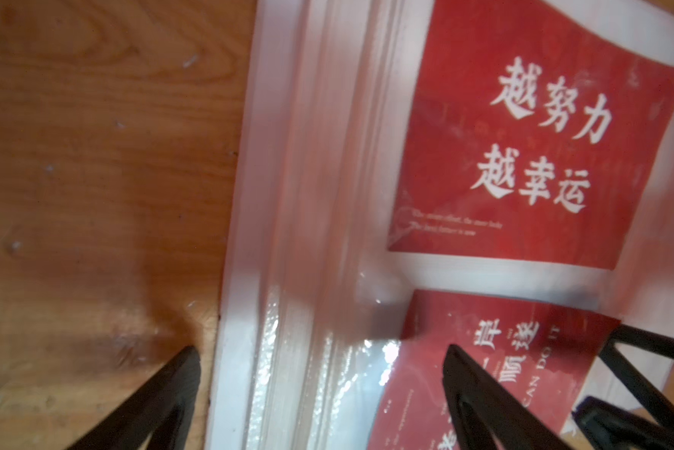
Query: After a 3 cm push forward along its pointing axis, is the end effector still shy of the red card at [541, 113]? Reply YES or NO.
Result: YES
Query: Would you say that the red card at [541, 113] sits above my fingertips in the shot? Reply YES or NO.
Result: YES
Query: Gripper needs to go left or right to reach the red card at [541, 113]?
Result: right
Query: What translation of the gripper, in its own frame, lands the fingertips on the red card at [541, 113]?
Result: 9.2 cm right; 7.6 cm up; 5.0 cm forward
